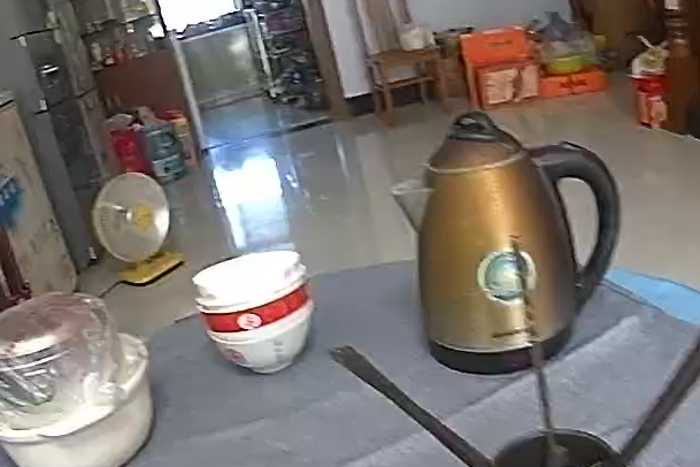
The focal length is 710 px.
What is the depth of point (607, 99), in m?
3.76
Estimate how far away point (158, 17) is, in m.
4.44
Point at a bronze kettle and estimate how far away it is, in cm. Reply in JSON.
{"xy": [484, 192], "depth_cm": 60.2}
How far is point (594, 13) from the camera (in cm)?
442.9
